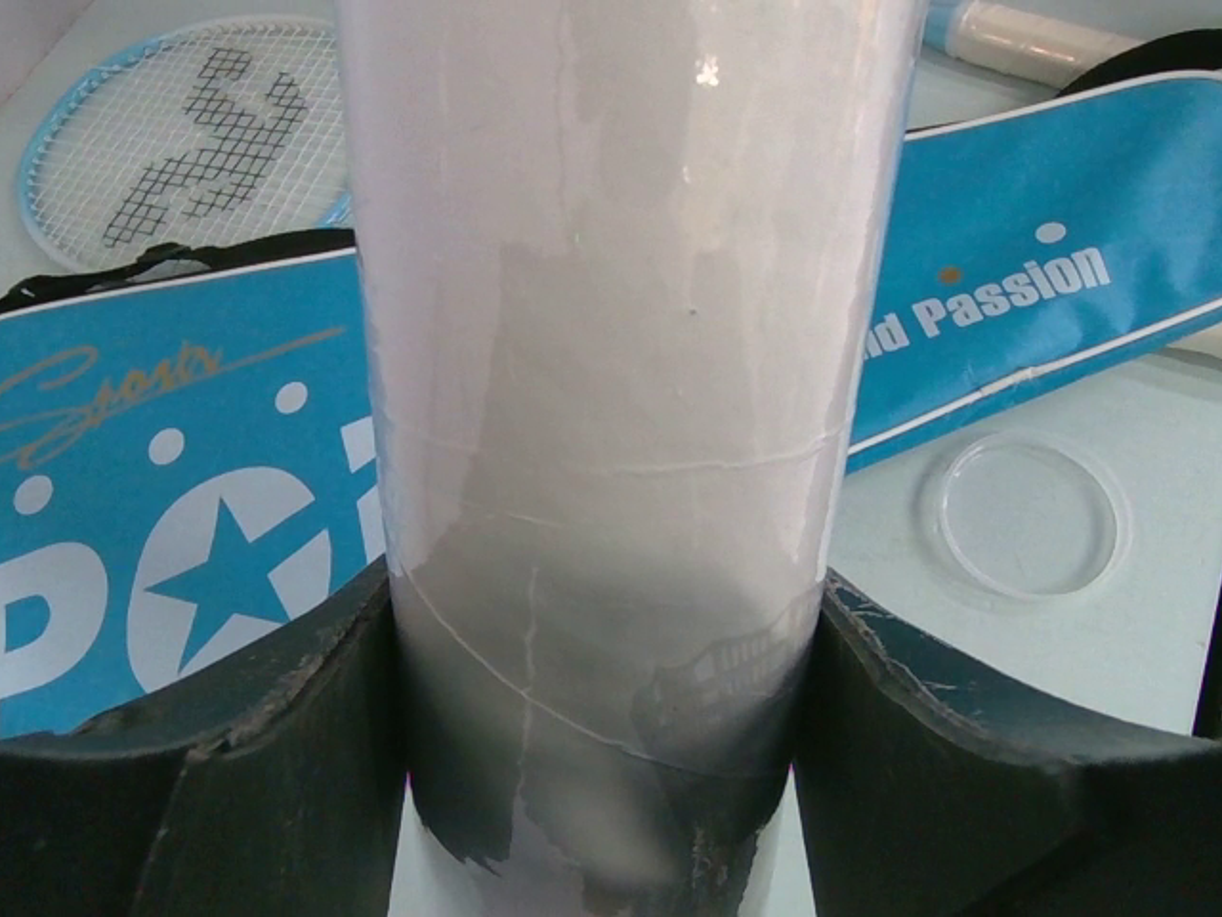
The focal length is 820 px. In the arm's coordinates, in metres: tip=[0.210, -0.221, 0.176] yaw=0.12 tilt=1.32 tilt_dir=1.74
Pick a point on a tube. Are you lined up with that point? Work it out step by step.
Tube: pixel (625, 157)
Spot straight below the gripper: (609, 558)
Gap right in the image ≈ 0.020 m
Gap up in the image ≈ 0.006 m
Image right, in the arm's axes = (cos(yaw), sin(yaw)) = (cos(0.12), sin(0.12)) = (0.993, 0.120)
Image up, in the arm's axes = (-sin(yaw), cos(yaw)) = (-0.120, 0.993)
Move = gap right × image right + gap up × image up = 0.020 × (0.993, 0.120) + 0.006 × (-0.120, 0.993) = (0.019, 0.008) m
Goal = tip + move = (0.210, -0.221) + (0.019, 0.008) = (0.229, -0.213) m
Length of the move = √(0.019² + 0.008²) = 0.021 m
Lined up (within 0.02 m)? 0.021 ≥ 0.02, so no
